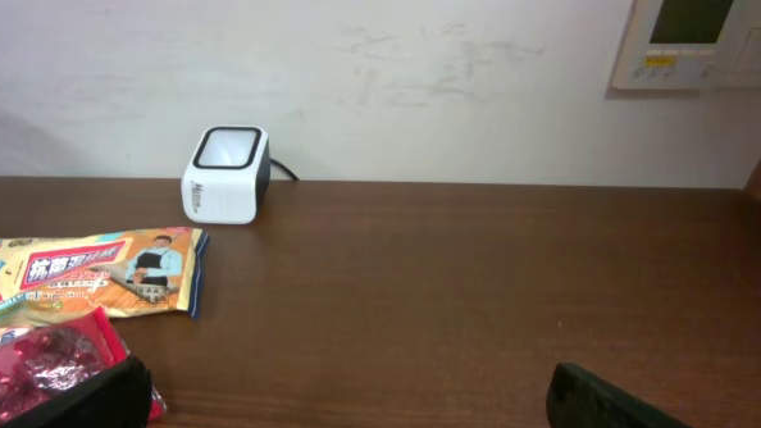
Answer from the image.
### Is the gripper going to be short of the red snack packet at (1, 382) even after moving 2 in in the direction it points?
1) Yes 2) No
1

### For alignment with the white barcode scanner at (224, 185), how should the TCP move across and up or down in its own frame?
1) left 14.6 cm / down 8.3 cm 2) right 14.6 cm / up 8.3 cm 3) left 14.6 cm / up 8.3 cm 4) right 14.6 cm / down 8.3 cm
1

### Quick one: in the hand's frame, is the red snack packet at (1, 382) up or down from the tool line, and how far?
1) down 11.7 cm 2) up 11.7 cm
1

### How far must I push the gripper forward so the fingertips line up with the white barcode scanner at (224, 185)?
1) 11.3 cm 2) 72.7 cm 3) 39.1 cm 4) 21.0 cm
3

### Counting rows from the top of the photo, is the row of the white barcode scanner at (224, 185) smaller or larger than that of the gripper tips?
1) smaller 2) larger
1

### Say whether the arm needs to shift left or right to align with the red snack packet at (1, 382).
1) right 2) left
2

